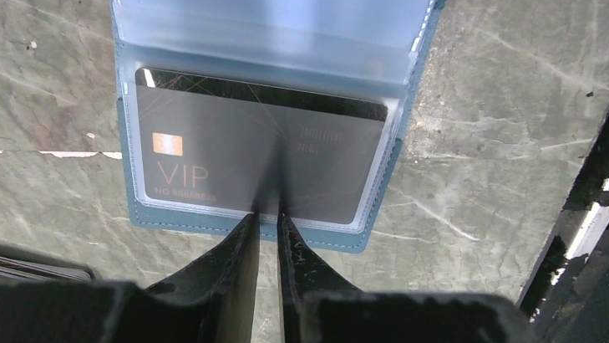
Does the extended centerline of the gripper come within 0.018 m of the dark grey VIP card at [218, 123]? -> Nope
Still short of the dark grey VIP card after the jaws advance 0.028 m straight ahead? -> Nope
